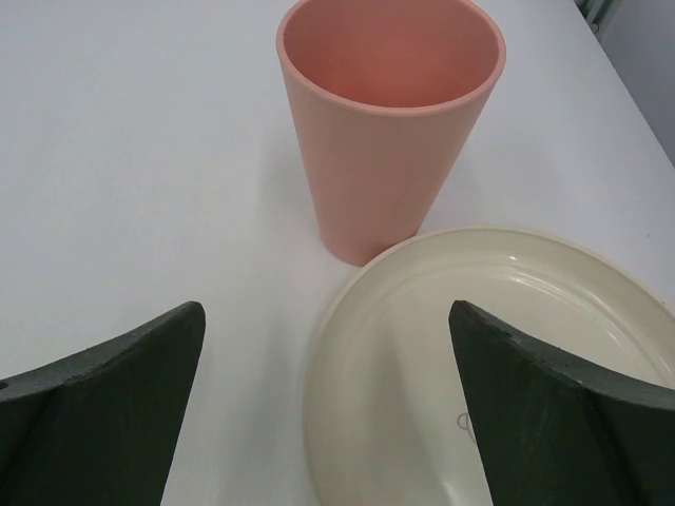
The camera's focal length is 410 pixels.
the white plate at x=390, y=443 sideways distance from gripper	29 mm to the right
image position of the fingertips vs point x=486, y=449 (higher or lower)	higher
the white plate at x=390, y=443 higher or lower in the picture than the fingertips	lower
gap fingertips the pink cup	131 mm
